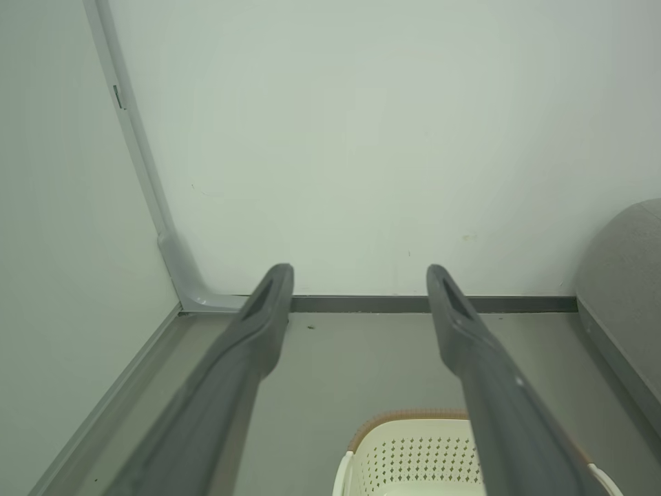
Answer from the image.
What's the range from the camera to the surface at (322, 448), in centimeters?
53.3 cm
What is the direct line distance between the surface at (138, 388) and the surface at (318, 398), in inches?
13.4 in
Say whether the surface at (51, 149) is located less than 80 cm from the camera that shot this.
Yes
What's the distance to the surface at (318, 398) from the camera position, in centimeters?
61.5 cm
